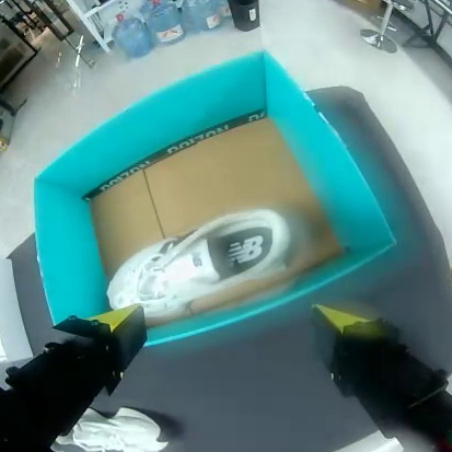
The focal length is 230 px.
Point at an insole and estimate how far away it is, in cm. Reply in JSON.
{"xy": [235, 252], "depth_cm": 29.3}
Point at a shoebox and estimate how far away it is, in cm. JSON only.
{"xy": [229, 140], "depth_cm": 38.5}
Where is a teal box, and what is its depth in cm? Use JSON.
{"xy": [248, 84], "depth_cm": 29.5}
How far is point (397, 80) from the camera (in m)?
1.138
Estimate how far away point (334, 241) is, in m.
0.325
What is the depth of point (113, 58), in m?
1.640
